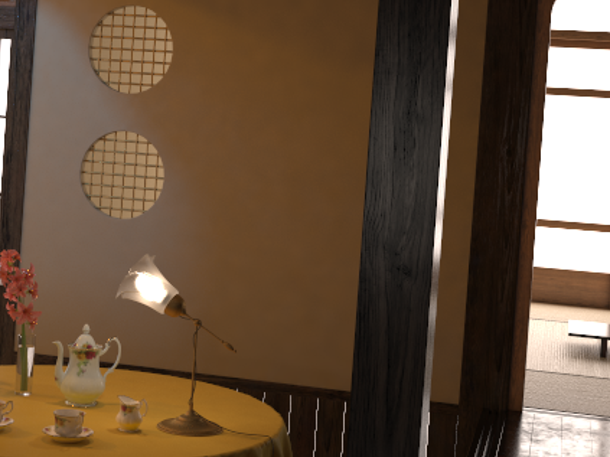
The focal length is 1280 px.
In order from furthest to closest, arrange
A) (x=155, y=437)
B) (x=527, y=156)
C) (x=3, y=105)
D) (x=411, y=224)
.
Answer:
(x=3, y=105) > (x=527, y=156) > (x=155, y=437) > (x=411, y=224)

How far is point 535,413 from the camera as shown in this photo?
225 inches

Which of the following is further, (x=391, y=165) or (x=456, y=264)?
(x=456, y=264)

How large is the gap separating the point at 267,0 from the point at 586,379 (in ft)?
8.38

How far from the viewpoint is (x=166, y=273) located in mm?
6008

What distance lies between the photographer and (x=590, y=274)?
385 inches

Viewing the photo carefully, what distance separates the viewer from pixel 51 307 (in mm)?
6134

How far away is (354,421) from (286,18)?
4.13 m

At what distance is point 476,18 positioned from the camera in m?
5.65

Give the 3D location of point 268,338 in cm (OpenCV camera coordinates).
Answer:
(-17, 50, 593)

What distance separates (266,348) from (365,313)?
4.09m

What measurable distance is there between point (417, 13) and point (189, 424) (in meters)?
2.18

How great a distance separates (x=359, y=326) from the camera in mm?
1877

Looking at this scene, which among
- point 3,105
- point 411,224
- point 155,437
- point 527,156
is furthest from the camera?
point 3,105

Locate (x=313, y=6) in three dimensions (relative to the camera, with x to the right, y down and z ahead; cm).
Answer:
(4, -101, 580)

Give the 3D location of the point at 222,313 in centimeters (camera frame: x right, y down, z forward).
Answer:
(-38, 39, 597)

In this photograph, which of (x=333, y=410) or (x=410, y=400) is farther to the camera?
(x=333, y=410)

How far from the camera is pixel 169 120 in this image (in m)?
5.96

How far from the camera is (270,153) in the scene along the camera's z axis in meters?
5.88

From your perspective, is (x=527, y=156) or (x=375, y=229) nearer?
(x=375, y=229)

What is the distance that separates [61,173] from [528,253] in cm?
222

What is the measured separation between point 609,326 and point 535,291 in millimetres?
1979

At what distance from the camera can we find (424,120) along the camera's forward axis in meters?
1.84
